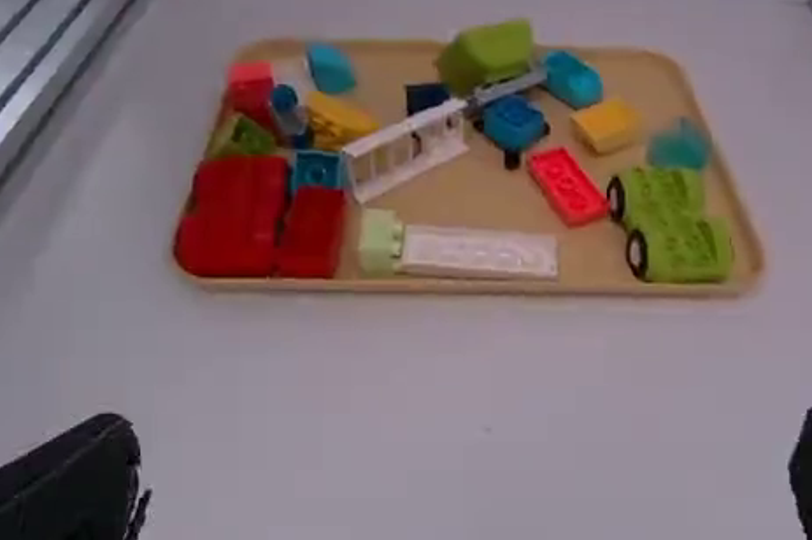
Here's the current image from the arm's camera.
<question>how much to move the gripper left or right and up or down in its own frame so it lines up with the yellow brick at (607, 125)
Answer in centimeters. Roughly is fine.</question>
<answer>right: 10 centimeters and down: 10 centimeters</answer>
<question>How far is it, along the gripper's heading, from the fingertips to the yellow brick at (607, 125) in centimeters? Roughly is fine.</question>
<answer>~42 centimeters</answer>
